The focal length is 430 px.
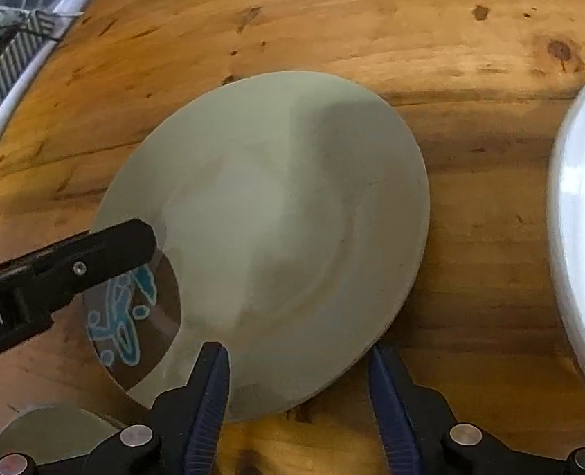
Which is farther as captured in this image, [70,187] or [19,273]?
[70,187]

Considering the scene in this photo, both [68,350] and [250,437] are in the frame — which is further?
[68,350]

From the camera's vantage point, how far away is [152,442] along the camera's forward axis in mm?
73

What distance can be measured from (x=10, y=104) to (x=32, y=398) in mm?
383

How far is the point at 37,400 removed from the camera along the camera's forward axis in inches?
7.24

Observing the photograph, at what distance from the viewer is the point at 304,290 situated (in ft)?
0.47

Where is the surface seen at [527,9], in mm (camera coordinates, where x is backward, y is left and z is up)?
(-173, -121, 118)

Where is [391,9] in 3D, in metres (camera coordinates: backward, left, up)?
(-0.206, -0.054, 0.125)

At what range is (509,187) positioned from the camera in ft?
0.46

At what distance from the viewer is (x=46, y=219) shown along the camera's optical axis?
242 mm

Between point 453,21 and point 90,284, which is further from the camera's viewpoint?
point 453,21

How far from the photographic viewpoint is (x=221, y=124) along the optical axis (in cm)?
18.8

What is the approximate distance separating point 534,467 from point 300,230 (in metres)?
0.11

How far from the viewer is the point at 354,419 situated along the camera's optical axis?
0.13 m

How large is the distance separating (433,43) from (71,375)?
9.40 inches

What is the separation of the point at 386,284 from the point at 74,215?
0.19 metres

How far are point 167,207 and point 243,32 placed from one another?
133 mm

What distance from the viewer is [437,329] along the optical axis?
0.428 ft

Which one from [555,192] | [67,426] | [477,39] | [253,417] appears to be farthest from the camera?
[477,39]

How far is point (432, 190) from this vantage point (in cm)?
15.2

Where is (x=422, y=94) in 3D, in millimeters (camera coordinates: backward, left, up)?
(-173, -57, 63)

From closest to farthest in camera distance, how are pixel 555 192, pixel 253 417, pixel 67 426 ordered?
1. pixel 555 192
2. pixel 253 417
3. pixel 67 426

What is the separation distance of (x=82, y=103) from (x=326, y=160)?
0.753 feet
